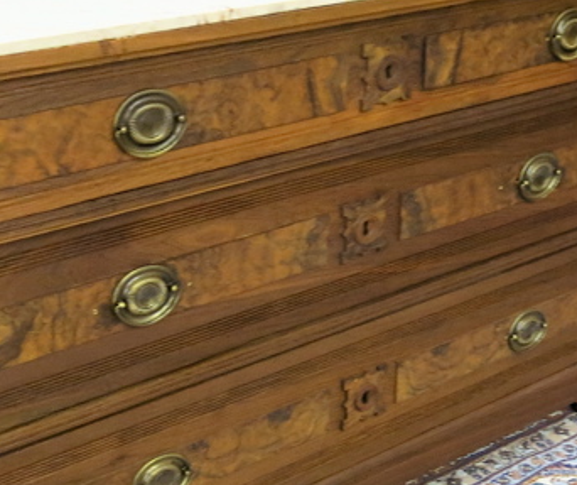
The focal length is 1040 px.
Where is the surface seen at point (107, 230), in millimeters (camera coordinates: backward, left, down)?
(-1223, 215, -14)

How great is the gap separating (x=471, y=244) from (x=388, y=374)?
0.24 metres

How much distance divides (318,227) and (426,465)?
1.83ft

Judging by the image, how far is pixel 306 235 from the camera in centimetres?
144

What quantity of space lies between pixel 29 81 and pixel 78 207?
157 mm

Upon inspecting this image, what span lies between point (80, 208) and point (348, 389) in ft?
1.96

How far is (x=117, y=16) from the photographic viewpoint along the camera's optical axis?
1145 millimetres

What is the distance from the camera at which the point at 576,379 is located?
197cm

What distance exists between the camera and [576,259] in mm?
1855

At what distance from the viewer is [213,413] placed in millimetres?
1422

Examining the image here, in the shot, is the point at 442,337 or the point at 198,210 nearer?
the point at 198,210

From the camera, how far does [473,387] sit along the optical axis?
1.81 metres

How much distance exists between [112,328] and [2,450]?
0.65 feet

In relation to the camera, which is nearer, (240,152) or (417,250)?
(240,152)

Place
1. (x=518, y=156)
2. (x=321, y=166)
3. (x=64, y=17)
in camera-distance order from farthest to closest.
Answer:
(x=518, y=156)
(x=321, y=166)
(x=64, y=17)

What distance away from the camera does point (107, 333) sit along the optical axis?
127cm

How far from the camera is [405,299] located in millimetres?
1615

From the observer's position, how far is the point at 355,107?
55.1 inches

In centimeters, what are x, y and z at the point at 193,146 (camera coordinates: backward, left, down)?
(-125, 11, -11)

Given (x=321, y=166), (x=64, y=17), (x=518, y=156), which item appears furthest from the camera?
(x=518, y=156)

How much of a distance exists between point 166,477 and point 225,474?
0.11 m

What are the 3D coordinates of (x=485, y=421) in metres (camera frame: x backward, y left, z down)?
(-1.85, -0.35, 0.32)

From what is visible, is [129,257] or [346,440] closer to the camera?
[129,257]
